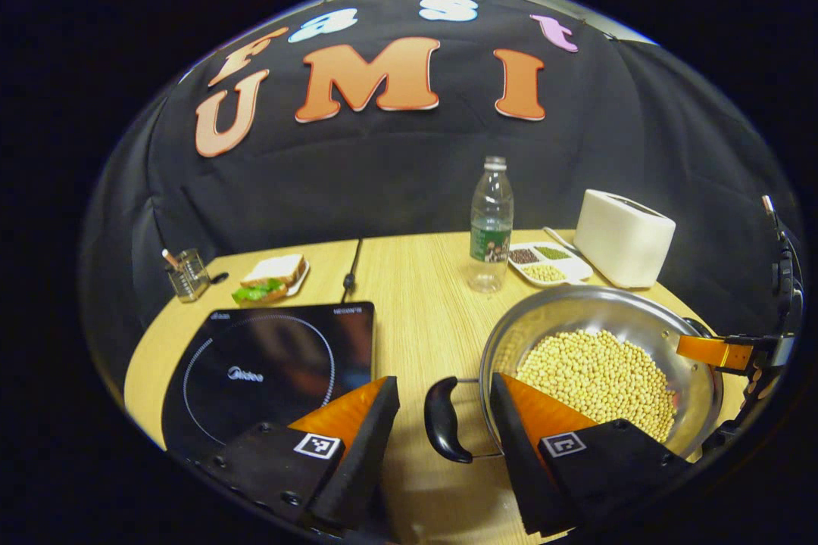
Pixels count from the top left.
Question: Along the viewing direction, how far away is the induction cooktop @ (271, 371)?
Answer: 186 mm

Question: how far between the plate @ (298, 284) and the wooden table @ (423, 303)
Answer: 246 mm

Question: How much is the width of the plastic bottle @ (491, 227)?
Answer: 61 mm

